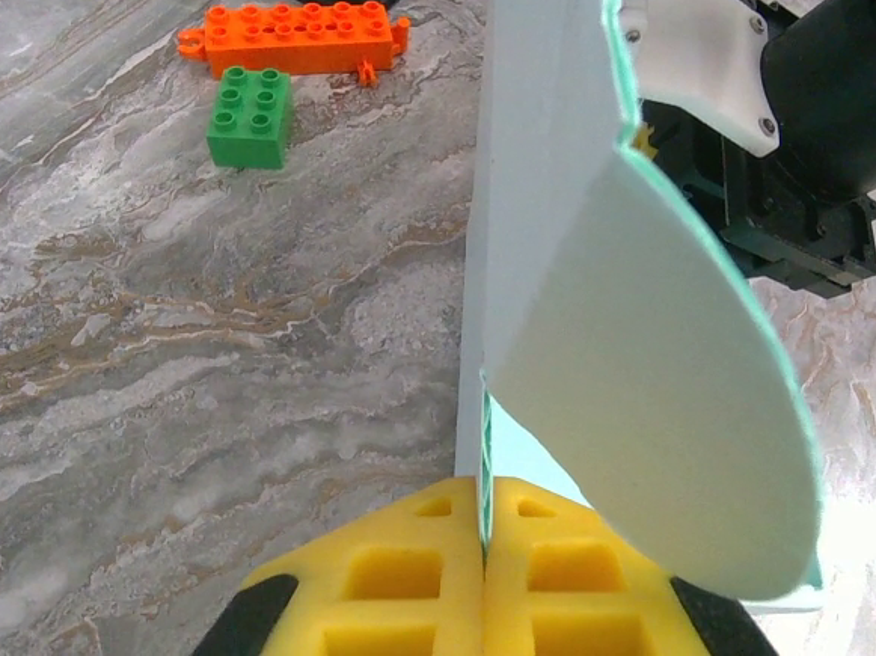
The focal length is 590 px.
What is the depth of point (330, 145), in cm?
29.8
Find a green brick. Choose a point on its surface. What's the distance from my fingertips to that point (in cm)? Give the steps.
Where the fingertips would meet: pixel (481, 517), depth ≈ 9.3 cm
Green brick: pixel (252, 106), depth ≈ 27.9 cm
Ahead = object depth − fingertip depth = 27.9 − 9.3 = 18.6 cm
Right of the fingertips ≈ -10.6 cm
Down from the fingertips ≈ -12.4 cm
Total distance = √(ahead² + right² + down²) = √(18.6² + (-10.6)² + (-12.4)²) = 24.7 cm
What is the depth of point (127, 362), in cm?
22.4
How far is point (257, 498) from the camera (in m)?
0.203
